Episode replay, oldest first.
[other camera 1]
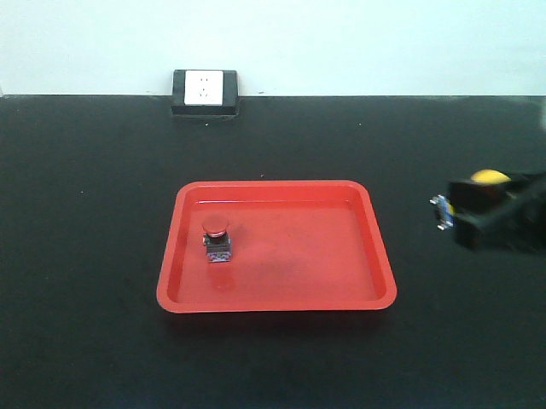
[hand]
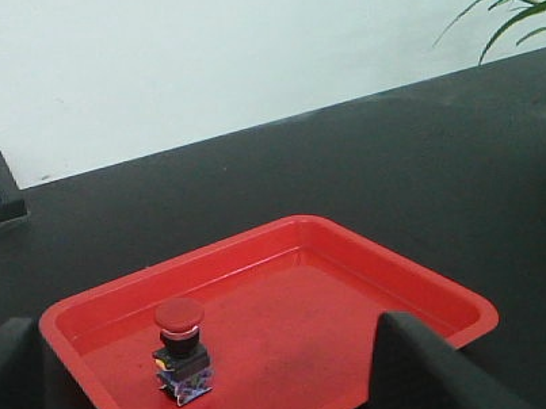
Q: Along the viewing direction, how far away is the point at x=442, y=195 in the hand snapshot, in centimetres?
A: ~87.3 cm
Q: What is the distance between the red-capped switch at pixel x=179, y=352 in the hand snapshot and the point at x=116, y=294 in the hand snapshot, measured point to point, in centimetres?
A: ~14.1 cm
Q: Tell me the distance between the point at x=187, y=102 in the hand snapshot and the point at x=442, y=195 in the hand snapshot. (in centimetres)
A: ~41.7 cm
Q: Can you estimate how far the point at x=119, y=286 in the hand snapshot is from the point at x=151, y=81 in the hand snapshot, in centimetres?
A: ~45.5 cm
